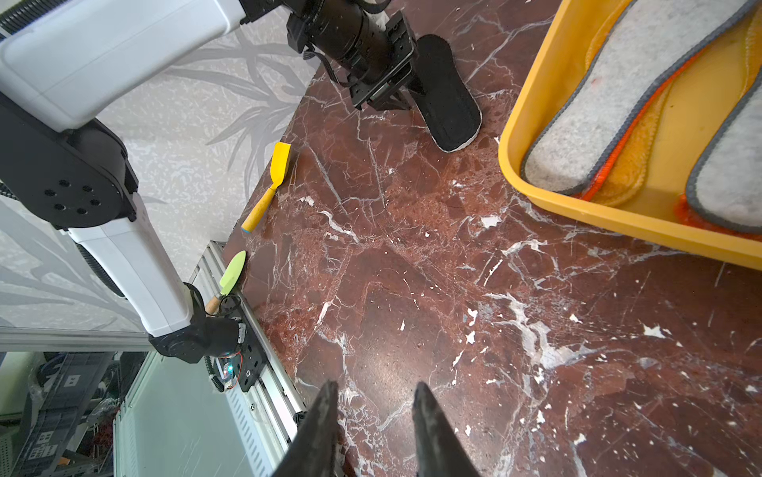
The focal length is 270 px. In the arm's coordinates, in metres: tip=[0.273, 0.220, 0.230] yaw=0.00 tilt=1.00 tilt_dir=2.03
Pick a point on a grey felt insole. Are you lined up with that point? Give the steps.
Grey felt insole: at (662, 30)
Where the gripper would land if lowered vertically: (502, 372)
Gap right in the image ≈ 0.182 m
Gap up in the image ≈ 0.262 m
Image right, in the arm's axes = (cos(yaw), sin(yaw)) = (cos(0.00), sin(0.00)) = (1.000, 0.000)
Image up, in the arm's axes = (-sin(yaw), cos(yaw)) = (0.000, 1.000)
Move = gap right * image right + gap up * image up = 0.182 * (1.000, 0.000) + 0.262 * (0.000, 1.000) = (0.182, 0.262) m
Target = tip + move = (0.273, 0.220) + (0.182, 0.262) = (0.455, 0.482) m
Length of the move = sqrt(0.182^2 + 0.262^2) = 0.319 m
Lined up (within 0.02 m)? 0.319 >= 0.02, so no
